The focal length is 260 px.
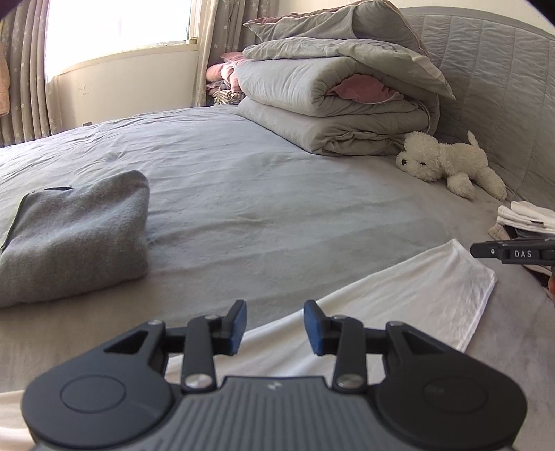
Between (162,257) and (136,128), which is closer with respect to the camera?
(162,257)

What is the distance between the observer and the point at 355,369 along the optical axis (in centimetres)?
6.5

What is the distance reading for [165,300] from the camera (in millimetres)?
211

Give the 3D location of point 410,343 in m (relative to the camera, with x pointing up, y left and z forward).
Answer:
(-0.036, -0.050, 0.081)

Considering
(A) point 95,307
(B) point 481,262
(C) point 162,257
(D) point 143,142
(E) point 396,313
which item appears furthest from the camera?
(D) point 143,142

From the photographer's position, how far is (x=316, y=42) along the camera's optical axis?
56.9cm

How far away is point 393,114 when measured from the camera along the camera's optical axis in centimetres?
60.0

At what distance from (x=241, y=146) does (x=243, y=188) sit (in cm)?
24.5

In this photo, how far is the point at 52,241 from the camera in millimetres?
178

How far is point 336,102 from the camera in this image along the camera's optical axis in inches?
20.96

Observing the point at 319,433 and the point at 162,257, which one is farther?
the point at 162,257

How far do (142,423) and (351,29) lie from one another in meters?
0.813

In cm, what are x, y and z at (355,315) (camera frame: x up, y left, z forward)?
(-6.2, -7.2, 21.5)

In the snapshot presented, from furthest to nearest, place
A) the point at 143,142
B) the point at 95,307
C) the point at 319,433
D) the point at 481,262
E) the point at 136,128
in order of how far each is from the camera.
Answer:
1. the point at 136,128
2. the point at 143,142
3. the point at 481,262
4. the point at 95,307
5. the point at 319,433

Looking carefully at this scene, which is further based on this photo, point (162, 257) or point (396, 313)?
point (162, 257)

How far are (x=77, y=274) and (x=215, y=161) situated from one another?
14.43 inches

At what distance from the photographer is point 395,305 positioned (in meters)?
0.227

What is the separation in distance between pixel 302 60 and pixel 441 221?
1.900 ft

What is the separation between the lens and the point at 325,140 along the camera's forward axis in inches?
22.18

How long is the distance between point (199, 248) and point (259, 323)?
4.49 inches

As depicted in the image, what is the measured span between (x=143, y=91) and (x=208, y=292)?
2248mm

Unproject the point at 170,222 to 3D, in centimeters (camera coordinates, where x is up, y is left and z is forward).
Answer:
(2.8, 13.0, 30.6)

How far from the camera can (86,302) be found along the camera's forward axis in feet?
0.629
